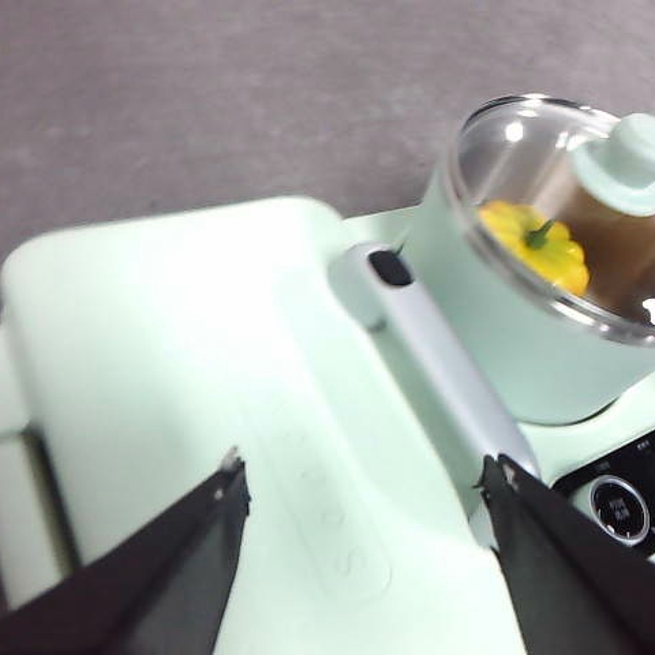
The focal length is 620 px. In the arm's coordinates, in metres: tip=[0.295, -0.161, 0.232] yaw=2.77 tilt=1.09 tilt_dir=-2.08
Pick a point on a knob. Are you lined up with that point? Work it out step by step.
Knob: at (606, 498)
Spot straight below the gripper: (285, 639)
Error right in the picture ≈ 0.146 m
Error up in the picture ≈ 0.072 m
Picture right, in the arm's axes = (cos(yaw), sin(yaw)) = (cos(2.77), sin(2.77)) = (-0.932, 0.363)
Picture up, in the arm's axes = (-sin(yaw), cos(yaw)) = (-0.363, -0.932)
Move = error right · picture right + error up · picture up = 0.146 · (-0.932, 0.363) + 0.072 · (-0.363, -0.932) = (-0.162, -0.014) m
New position = tip + move = (0.295, -0.161) + (-0.162, -0.014) = (0.133, -0.175) m
Distance to move = √((-0.162)² + (-0.014)²) = 0.163 m
Lined up (within 0.02 m)? 0.163 ≥ 0.02, so no
